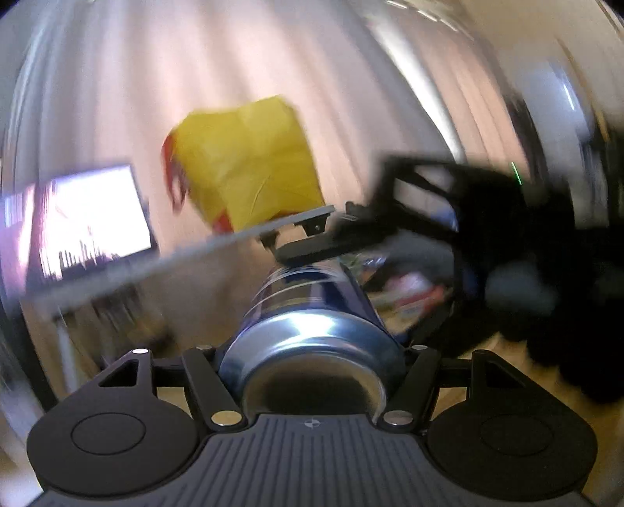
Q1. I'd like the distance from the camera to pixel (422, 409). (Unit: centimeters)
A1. 6 centimeters

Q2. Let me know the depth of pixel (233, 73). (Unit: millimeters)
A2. 744 millimeters

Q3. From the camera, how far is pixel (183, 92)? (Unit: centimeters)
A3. 68 centimeters

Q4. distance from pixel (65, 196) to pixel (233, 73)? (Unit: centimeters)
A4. 68 centimeters

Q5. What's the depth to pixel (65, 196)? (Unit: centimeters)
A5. 28 centimeters

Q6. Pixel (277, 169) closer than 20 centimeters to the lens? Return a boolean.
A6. false

